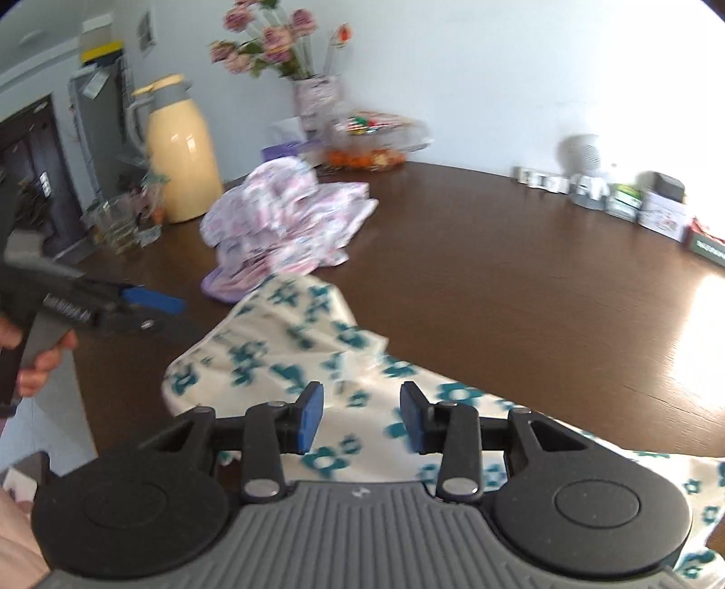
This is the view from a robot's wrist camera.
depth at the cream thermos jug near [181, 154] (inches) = 21.6
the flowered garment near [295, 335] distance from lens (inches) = 9.2
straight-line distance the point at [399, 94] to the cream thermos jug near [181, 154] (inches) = 19.8
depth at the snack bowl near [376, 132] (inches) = 25.0
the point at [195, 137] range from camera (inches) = 21.9
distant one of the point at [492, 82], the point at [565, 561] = point at [492, 82]
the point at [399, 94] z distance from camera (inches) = 27.0
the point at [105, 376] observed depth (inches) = 11.1
